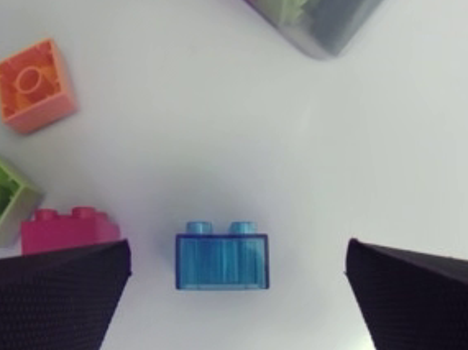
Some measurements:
Q1. Along its longest axis, how long is the translucent blue brick? Say it as you would aloud.
A1. three centimetres

Q2. How much jaw opening does the translucent blue brick require? Say it as you would aloud.
A2. two centimetres

Q3. Distance of the translucent blue brick from the lens? Say it as you would aloud.
A3. twelve centimetres

